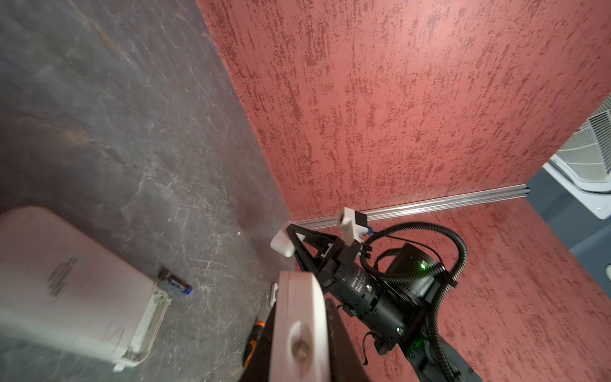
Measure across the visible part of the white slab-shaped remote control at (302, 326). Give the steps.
Actual span ≈ 1.7 cm
Edges: (274, 326), (327, 326)
Span in pixels = 327 - 274 = 53 px
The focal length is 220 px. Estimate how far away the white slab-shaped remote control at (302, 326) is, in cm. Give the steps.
Depth = focal length × actual span / span in pixels = 220 × 1.7 / 53 = 7.1 cm
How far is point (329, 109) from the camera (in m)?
0.57
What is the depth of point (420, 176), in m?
0.78
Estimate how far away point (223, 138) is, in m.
0.40
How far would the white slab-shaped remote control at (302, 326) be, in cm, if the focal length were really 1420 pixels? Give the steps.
Depth = focal length × actual span / span in pixels = 1420 × 1.7 / 53 = 45.5 cm
